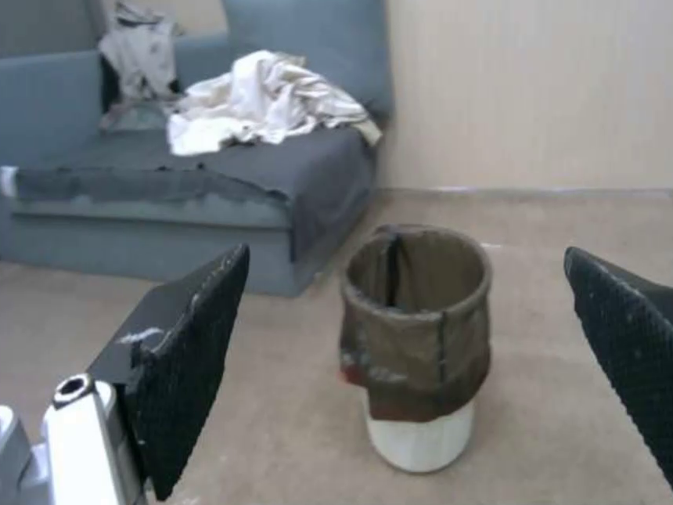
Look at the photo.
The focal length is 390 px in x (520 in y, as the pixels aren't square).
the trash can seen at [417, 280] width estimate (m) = 0.241
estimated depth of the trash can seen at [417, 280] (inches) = 29.5
